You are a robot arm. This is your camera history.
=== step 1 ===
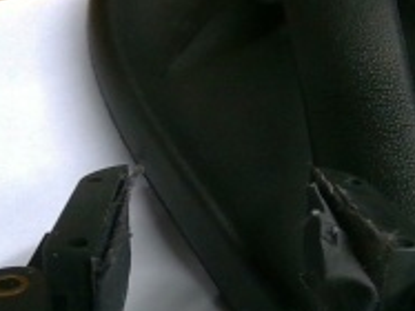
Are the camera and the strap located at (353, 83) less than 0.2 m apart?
yes
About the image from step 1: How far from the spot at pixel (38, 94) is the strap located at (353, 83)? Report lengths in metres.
0.11
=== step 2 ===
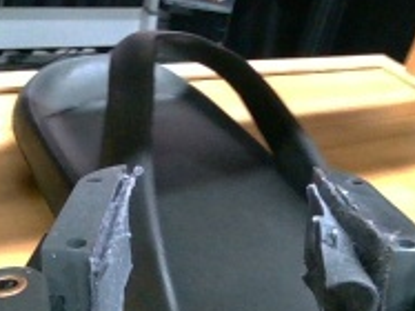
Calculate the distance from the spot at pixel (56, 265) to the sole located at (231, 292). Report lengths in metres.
0.10
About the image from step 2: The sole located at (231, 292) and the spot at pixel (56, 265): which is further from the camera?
sole located at (231, 292)
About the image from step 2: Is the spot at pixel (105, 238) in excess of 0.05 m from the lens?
yes
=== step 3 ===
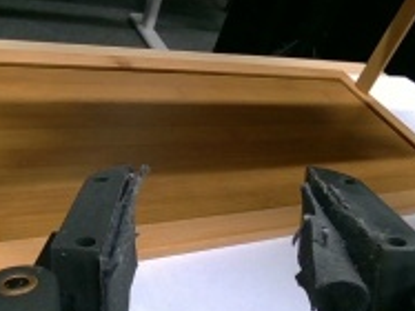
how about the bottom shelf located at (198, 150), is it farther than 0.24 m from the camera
yes
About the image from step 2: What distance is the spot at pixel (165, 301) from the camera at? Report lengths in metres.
0.14
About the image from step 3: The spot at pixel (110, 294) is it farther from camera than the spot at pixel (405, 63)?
no
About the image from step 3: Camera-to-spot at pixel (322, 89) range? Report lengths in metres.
0.56
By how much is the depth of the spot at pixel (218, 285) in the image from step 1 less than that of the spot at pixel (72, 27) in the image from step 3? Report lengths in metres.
1.80
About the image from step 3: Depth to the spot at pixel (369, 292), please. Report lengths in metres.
0.08
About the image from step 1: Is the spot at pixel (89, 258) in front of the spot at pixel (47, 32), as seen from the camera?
yes
